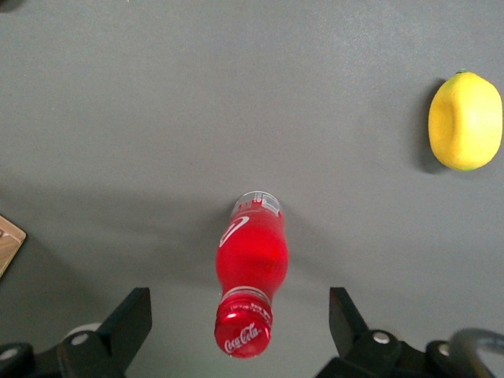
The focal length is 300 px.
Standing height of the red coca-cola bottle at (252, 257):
18.6cm
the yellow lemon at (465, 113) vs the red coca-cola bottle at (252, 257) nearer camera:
The red coca-cola bottle
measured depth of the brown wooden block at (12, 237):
31.4cm
